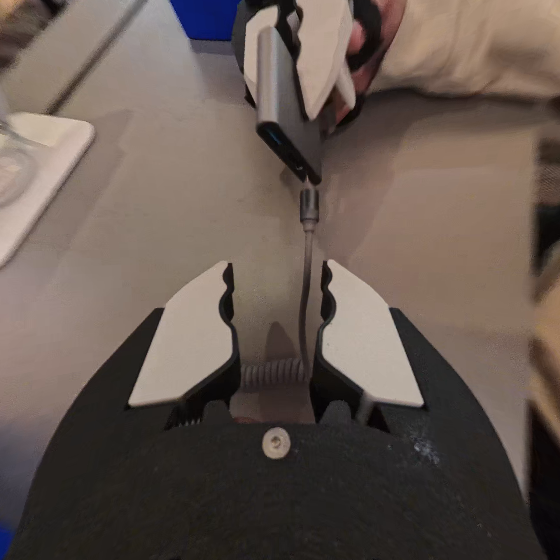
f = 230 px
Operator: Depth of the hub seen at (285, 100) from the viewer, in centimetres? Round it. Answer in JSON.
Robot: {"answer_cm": 11}
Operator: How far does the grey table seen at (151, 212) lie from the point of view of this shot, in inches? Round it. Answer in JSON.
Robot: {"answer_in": 10}
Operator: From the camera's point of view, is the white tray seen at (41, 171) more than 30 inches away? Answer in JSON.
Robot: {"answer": false}
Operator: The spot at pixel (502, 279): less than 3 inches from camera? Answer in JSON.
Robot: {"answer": false}
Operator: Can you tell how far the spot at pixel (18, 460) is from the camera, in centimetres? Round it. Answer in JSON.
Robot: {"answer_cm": 19}
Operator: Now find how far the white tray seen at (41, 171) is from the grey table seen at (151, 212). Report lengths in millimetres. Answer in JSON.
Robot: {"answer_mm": 179}
